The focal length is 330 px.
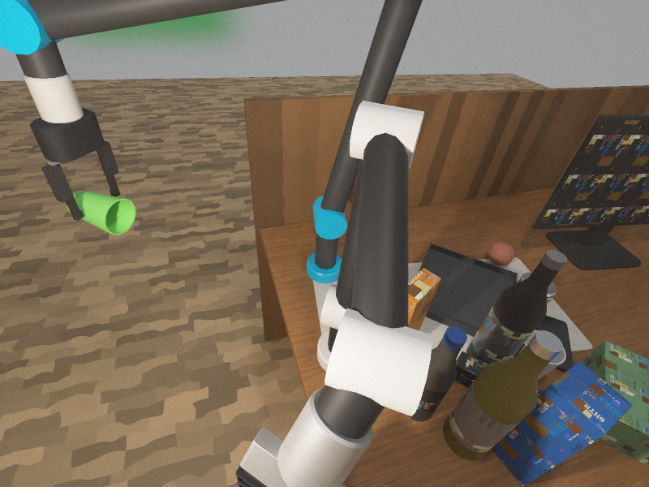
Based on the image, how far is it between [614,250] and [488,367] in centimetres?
86.2

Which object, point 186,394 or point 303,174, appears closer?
point 303,174

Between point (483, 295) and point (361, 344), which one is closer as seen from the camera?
point (361, 344)

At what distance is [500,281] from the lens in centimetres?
89.7

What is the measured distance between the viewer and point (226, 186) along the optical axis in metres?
2.345

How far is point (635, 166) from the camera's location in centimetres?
83.6

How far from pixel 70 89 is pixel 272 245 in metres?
0.551

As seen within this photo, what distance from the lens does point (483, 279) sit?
0.897 m

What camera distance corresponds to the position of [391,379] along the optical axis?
282 millimetres

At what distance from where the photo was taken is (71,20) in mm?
468

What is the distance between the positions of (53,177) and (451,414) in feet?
2.645

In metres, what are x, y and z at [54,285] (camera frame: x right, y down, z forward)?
(-1.281, 0.198, 1.584)

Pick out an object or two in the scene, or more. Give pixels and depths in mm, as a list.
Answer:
- box [633,388]: 611 mm
- bottle [499,398]: 454 mm

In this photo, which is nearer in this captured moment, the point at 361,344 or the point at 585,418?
the point at 361,344

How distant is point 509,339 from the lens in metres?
0.610

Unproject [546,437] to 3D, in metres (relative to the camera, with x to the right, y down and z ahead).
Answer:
(0.317, 0.278, 0.477)

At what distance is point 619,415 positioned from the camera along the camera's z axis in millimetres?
420

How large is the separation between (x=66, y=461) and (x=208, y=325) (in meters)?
0.610
